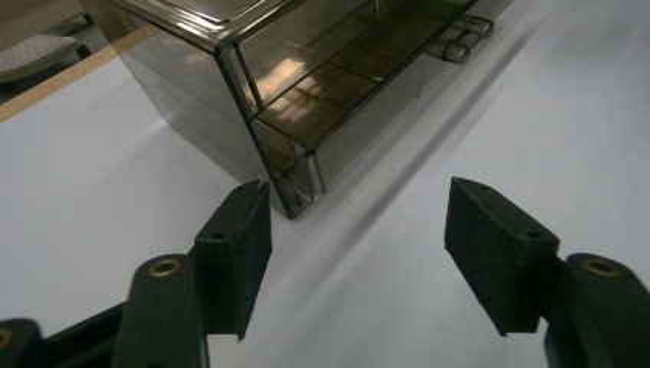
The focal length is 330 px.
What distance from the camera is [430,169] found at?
19.1cm

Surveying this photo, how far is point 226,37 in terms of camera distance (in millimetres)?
104

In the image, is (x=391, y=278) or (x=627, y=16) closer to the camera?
(x=391, y=278)

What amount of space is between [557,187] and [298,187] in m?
0.136

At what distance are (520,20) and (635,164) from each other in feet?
0.487

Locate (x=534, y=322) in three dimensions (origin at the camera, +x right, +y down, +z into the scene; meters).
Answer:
(0.047, 0.031, 0.074)

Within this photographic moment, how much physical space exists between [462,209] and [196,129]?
5.91 inches

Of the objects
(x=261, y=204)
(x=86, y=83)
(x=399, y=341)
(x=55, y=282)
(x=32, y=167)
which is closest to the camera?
(x=261, y=204)

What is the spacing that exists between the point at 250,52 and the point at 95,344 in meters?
0.090

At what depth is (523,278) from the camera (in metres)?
0.070

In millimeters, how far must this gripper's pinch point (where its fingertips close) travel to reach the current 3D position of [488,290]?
48

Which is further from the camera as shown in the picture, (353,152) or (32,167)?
(32,167)

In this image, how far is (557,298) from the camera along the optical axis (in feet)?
0.216

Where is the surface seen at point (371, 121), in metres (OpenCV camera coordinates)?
(0.027, -0.036, 0.194)

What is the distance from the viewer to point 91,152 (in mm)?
236

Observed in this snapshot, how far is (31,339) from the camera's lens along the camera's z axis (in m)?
0.053

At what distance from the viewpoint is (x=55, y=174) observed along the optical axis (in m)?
0.228

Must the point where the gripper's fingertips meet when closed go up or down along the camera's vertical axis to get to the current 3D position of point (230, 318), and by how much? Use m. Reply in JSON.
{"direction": "down", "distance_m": 0.022}

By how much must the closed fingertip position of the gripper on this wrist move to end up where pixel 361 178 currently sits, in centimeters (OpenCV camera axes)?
(1.1, -1.1, 8.0)

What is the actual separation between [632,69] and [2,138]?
457 millimetres

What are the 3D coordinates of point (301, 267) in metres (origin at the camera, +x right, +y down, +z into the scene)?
(-0.012, 0.042, 0.167)

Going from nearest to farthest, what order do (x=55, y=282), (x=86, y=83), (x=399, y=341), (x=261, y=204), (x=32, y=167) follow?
(x=261, y=204), (x=399, y=341), (x=55, y=282), (x=32, y=167), (x=86, y=83)

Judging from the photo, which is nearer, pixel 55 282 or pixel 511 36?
pixel 55 282

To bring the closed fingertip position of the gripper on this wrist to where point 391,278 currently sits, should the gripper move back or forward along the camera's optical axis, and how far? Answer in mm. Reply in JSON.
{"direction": "forward", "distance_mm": 45}

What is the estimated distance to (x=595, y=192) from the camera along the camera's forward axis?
0.558ft

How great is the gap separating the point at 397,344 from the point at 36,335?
125mm

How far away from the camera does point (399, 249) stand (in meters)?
0.166
